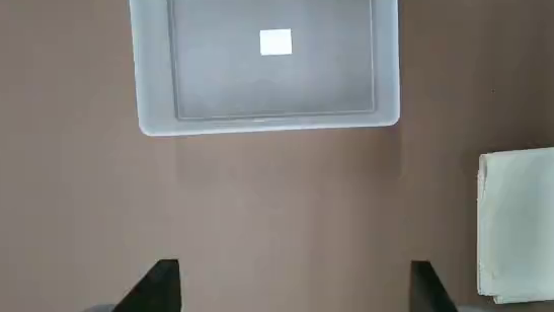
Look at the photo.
Aiming the tool tip at the box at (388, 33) without moving forward requires 90 millimeters to the right and 140 millimeters up.
In the gripper's forward direction, the gap from the tips to the box measures 364 millimeters.
